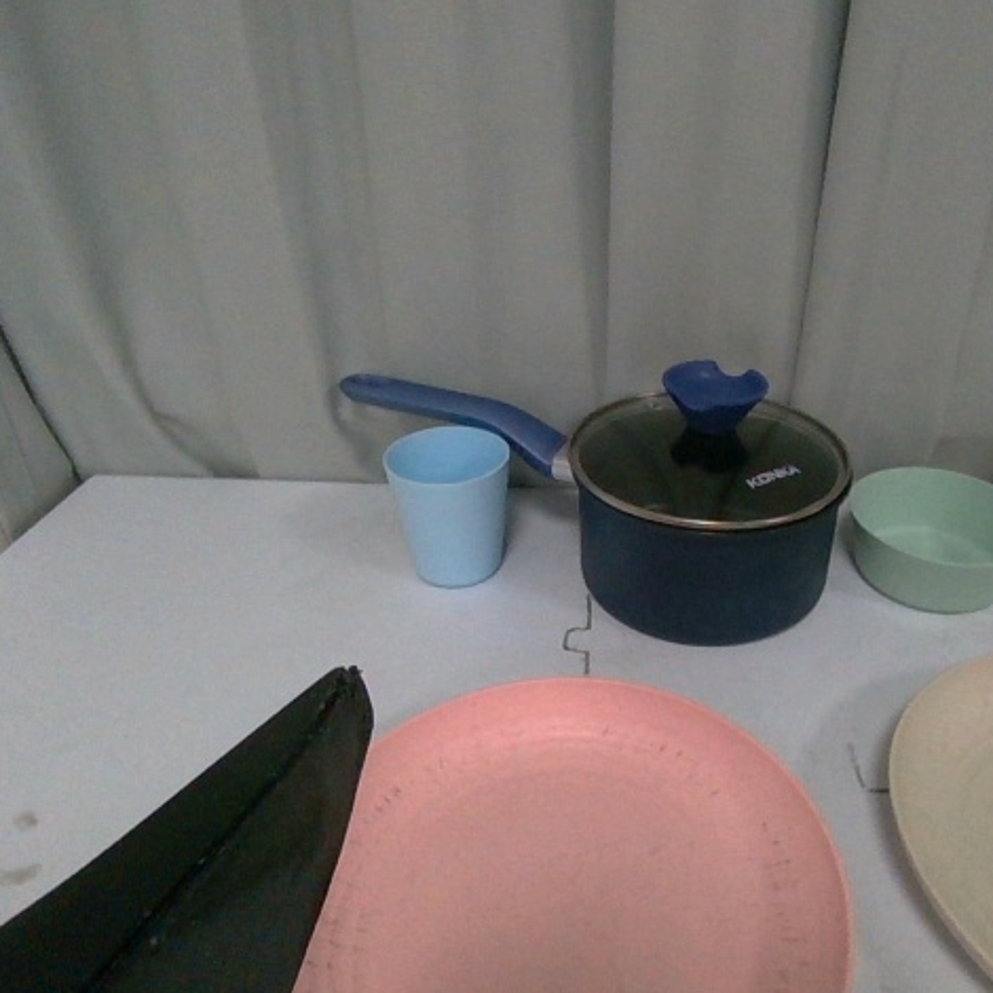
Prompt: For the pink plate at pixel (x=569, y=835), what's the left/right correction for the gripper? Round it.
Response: Approximately 3cm to the left.

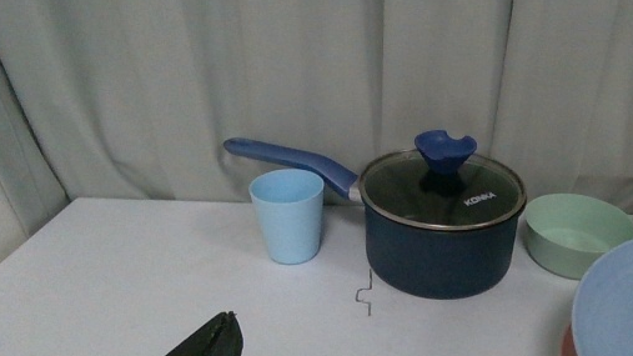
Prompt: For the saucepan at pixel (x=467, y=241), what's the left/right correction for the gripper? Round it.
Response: Approximately 6cm to the right.

